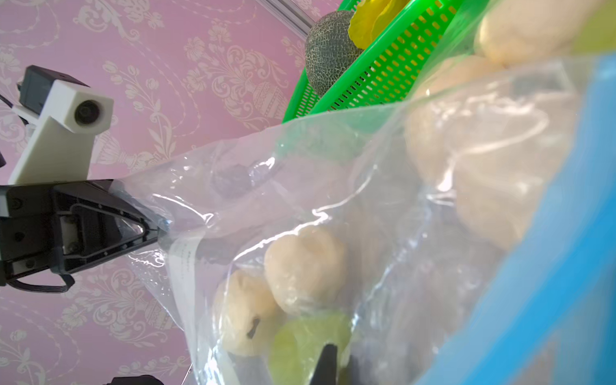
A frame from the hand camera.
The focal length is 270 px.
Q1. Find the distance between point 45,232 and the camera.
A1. ~25.3 centimetres

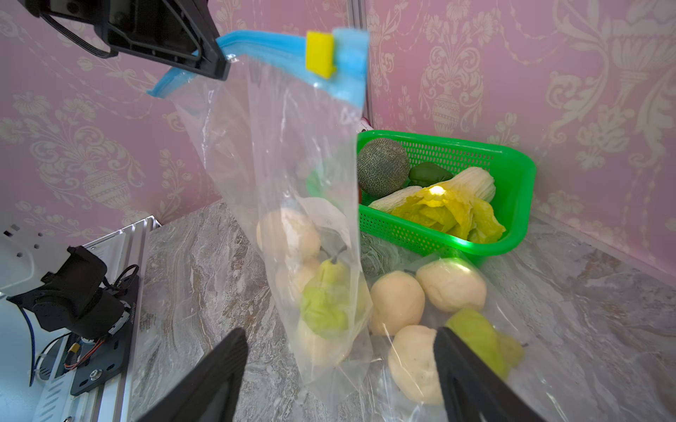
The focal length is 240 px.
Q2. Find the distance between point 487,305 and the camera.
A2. ~34.7 centimetres

